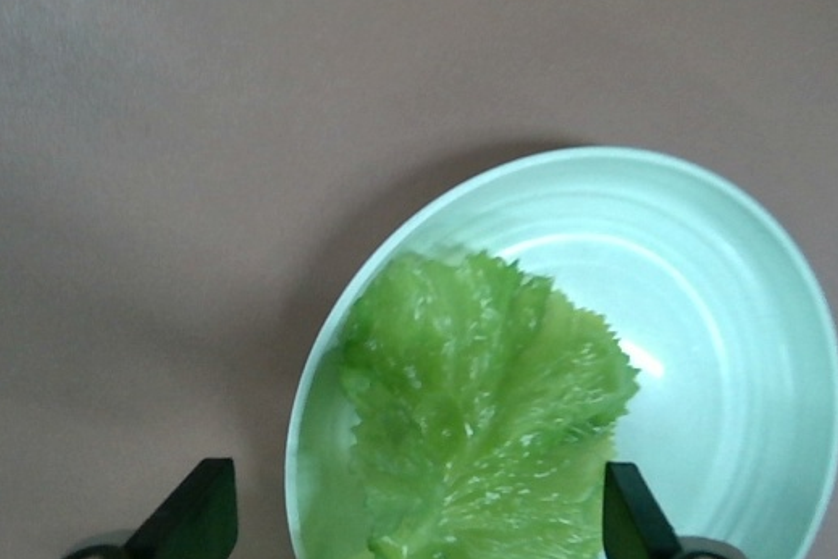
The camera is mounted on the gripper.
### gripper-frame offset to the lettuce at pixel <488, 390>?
Right: 19 millimetres, up: 24 millimetres and forward: 17 millimetres.

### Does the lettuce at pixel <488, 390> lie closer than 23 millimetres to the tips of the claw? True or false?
False.

